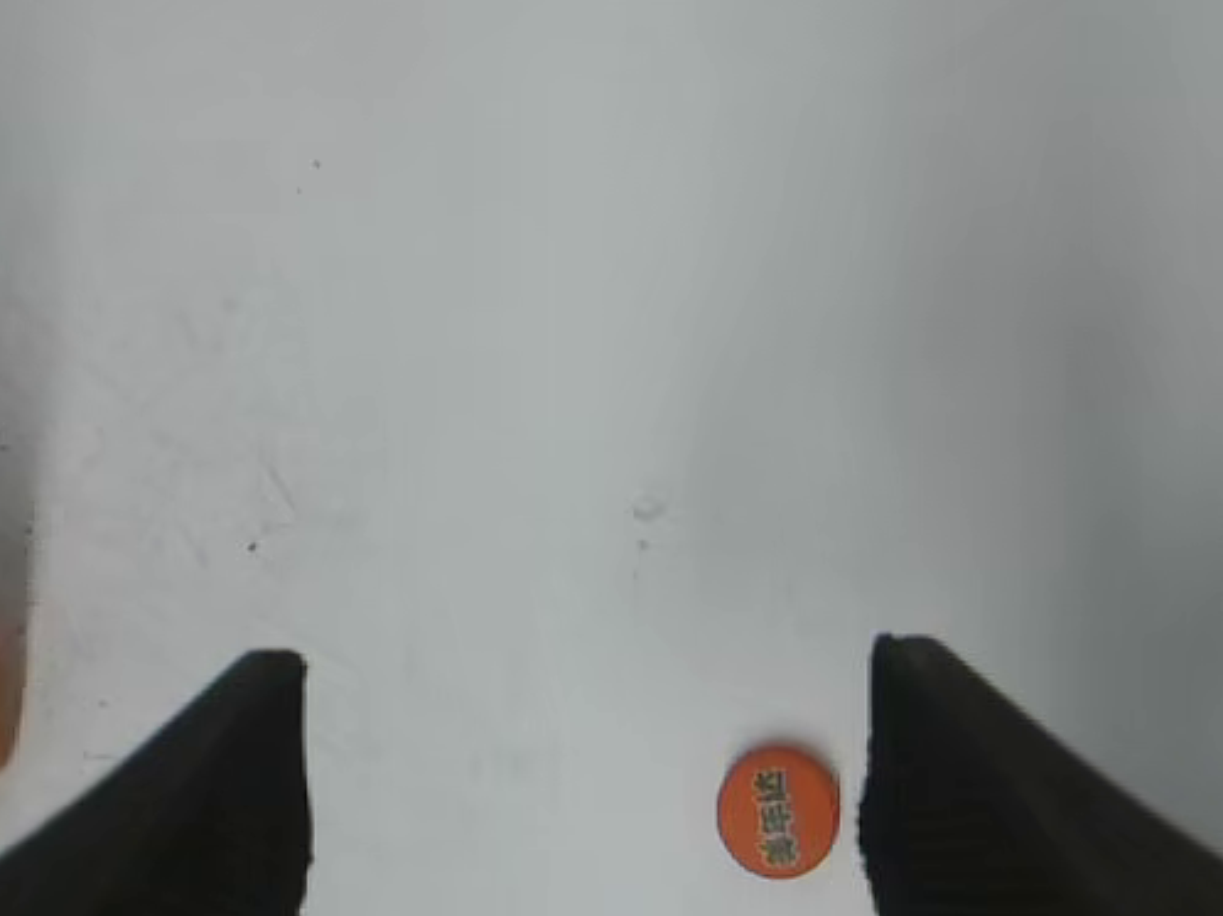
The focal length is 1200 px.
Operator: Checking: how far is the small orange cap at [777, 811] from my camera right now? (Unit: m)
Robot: 0.280 metres
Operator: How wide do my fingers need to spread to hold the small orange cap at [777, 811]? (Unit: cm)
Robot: 2.8 centimetres
